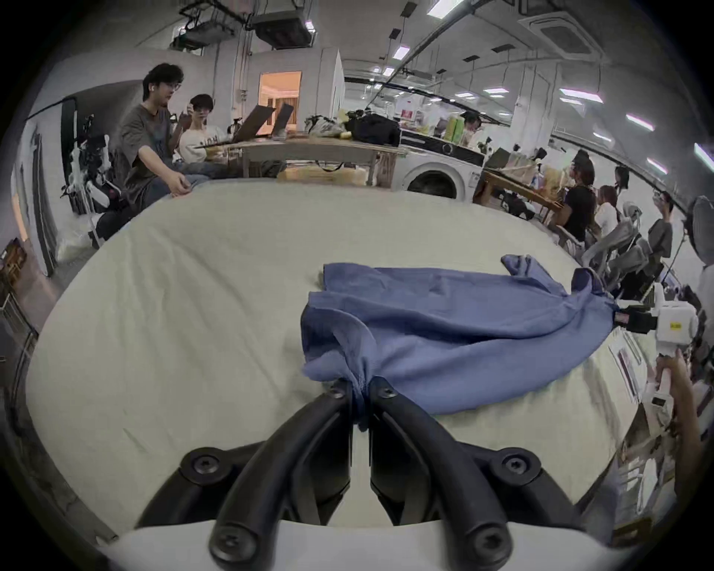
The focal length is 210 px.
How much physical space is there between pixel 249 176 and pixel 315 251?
1.08 meters

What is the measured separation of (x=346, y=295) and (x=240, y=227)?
0.36m

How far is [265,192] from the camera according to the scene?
0.66 m

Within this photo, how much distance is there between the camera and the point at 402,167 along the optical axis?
1.10m

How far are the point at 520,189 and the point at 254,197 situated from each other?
1.61m

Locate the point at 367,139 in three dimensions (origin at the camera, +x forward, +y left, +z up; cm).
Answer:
(93.9, -5.2, 76.7)

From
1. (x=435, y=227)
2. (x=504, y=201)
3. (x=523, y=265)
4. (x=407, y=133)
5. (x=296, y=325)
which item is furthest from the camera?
(x=504, y=201)

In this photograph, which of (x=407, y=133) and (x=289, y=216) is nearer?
(x=289, y=216)

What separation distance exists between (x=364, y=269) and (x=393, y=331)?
128mm

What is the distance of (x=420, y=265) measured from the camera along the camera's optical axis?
419 mm

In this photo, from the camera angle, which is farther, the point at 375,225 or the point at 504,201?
the point at 504,201

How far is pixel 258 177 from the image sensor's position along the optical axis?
114.9cm

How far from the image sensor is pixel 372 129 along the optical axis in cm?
90.6

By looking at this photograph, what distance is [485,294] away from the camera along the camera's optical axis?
0.34 meters

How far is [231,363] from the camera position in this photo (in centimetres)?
21.4

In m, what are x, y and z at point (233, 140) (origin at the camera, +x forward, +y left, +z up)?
(0.710, 0.567, 0.667)

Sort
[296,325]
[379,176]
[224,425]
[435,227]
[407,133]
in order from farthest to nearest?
1. [379,176]
2. [407,133]
3. [435,227]
4. [296,325]
5. [224,425]

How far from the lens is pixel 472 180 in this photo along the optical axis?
3.711 feet

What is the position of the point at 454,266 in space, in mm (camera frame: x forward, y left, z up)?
(437, -215, 44)

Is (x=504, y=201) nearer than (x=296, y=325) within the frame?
No

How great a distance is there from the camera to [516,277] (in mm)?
391

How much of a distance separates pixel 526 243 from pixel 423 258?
60.7 centimetres

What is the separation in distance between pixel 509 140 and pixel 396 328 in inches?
291.32
